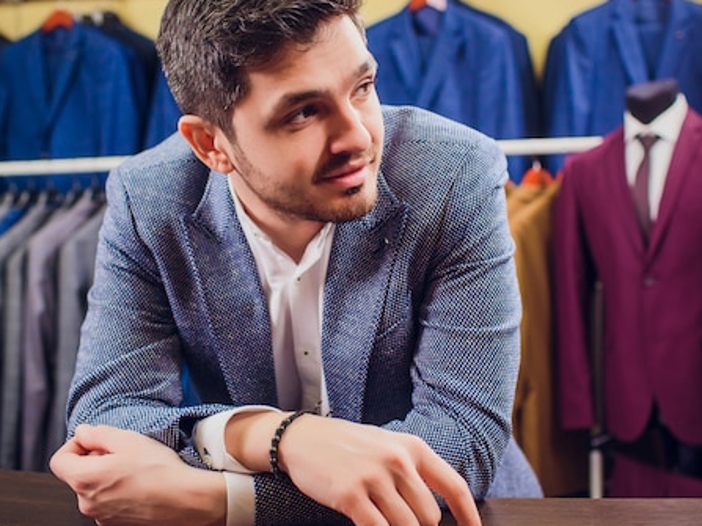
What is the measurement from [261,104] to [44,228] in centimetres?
163

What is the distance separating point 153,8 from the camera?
321 centimetres

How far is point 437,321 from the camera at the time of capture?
1084mm

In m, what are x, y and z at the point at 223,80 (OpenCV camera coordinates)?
(-0.16, -0.23, 1.02)

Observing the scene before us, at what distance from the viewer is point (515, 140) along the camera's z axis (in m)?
2.49

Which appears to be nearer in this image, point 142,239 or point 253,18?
point 253,18

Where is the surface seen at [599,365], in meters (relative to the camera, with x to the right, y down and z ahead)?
(0.70, 0.29, 2.27)

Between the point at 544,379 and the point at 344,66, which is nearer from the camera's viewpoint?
the point at 344,66

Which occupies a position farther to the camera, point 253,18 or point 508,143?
point 508,143

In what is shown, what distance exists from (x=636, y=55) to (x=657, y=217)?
0.69 m

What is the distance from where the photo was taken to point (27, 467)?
7.66 feet

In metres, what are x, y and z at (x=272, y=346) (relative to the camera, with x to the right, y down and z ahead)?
(-0.12, 0.12, 1.21)

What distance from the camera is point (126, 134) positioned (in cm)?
288

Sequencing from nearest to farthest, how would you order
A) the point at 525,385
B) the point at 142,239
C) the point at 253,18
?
the point at 253,18 < the point at 142,239 < the point at 525,385

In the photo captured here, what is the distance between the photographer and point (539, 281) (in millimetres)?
2184

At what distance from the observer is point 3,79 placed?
9.94 feet

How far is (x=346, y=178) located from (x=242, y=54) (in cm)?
20

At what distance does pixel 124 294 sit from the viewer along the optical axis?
116cm

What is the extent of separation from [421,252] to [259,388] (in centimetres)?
32

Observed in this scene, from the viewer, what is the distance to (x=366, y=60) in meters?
1.01

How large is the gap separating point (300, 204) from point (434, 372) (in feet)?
0.91

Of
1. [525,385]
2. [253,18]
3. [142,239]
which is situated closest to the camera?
[253,18]

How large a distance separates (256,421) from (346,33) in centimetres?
49
